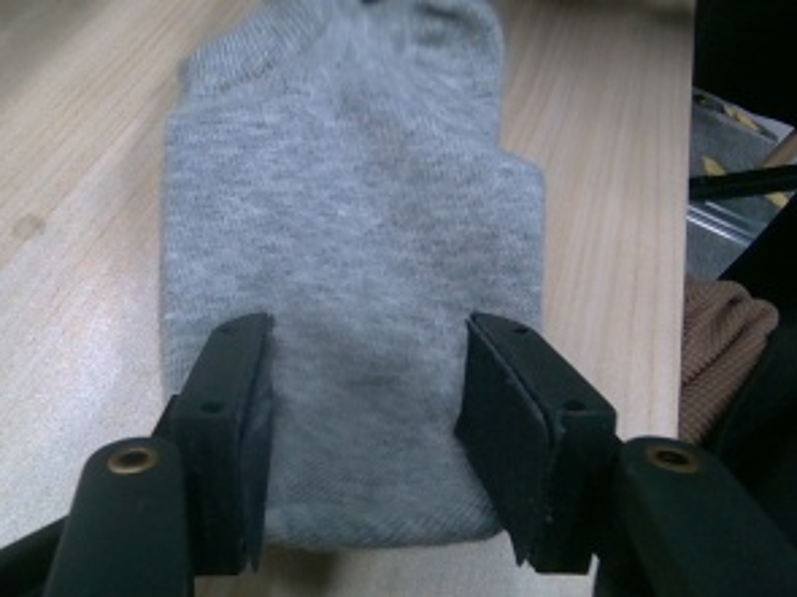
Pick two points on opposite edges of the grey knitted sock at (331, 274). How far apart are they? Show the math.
Actual size ≈ 6.3 cm
Endpoints: (163, 274), (538, 274)
Size in the image = 538 − 163 = 375 px
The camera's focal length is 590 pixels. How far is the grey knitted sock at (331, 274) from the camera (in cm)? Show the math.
Distance from the camera = focal length × actual size ÷ size in the image = 590 × 6.3 ÷ 375 = 9.9 cm
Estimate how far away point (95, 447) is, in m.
0.105
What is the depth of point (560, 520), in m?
0.071
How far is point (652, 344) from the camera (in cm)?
14.9
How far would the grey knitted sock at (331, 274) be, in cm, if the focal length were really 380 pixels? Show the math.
Distance from the camera = focal length × actual size ÷ size in the image = 380 × 6.3 ÷ 375 = 6.4 cm
